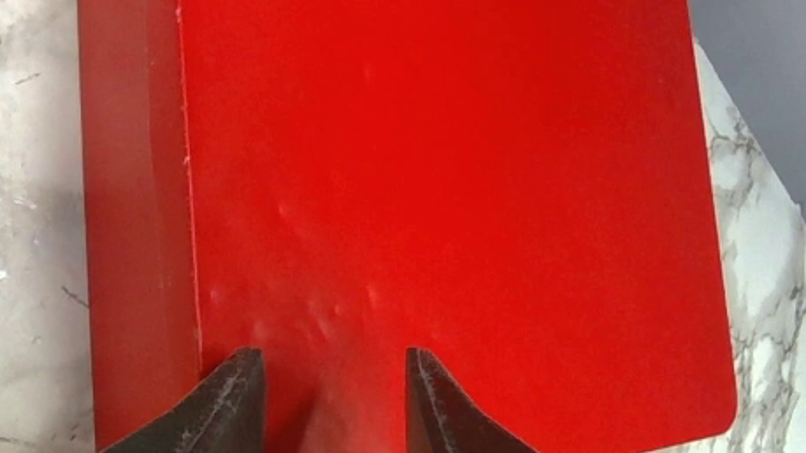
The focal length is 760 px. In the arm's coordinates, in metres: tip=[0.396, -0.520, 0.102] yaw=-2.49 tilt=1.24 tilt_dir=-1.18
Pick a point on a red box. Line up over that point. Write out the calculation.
Red box: at (425, 102)
Spot straight below the gripper: (298, 372)
Offset right in the picture: about 0.033 m
Offset up in the picture: about 0.071 m
Picture right, in the arm's axes = (cos(yaw), sin(yaw)) = (cos(-2.49), sin(-2.49)) = (-0.795, -0.606)
Picture up, in the arm's axes = (-sin(yaw), cos(yaw)) = (0.606, -0.795)
Move = offset right * picture right + offset up * picture up = 0.033 * (-0.795, -0.606) + 0.071 * (0.606, -0.795) = (0.017, -0.076) m
New position = tip + move = (0.396, -0.520) + (0.017, -0.076) = (0.413, -0.596) m
Length of the move = sqrt(0.017^2 + (-0.076)^2) = 0.078 m
Lined up before moving (within 0.02 m)? 0.078 >= 0.02, so no
